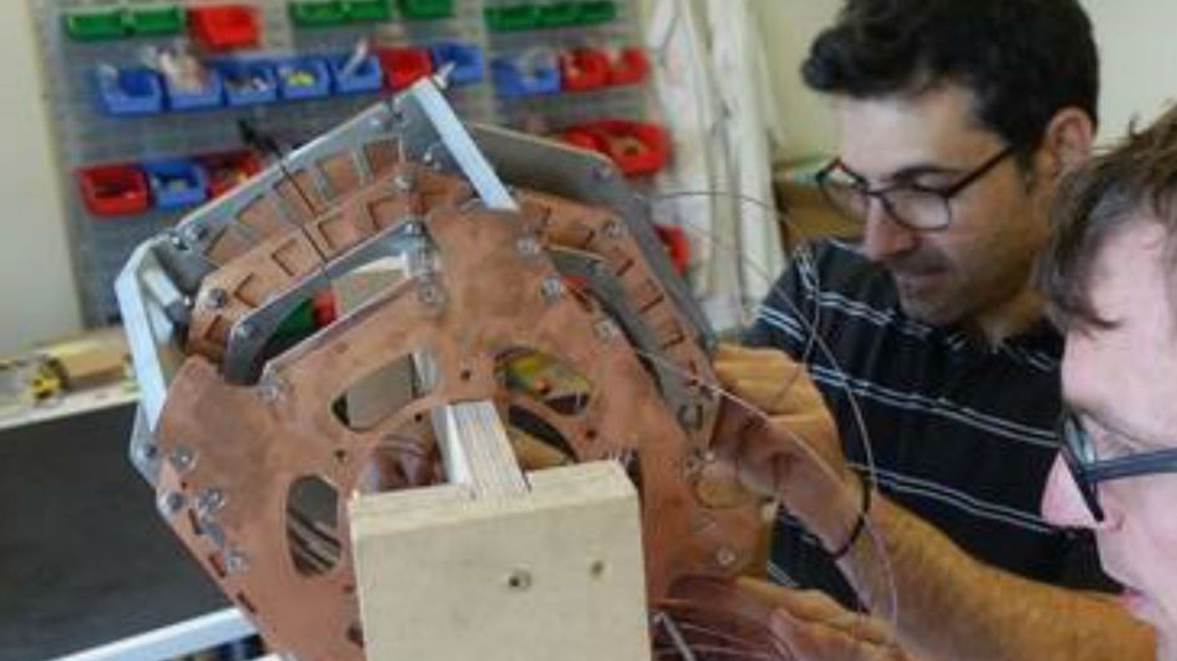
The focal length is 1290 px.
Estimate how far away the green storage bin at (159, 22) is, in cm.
277.3
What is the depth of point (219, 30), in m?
2.834
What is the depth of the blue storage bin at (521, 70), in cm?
331.4
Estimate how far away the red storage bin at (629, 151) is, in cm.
346.1
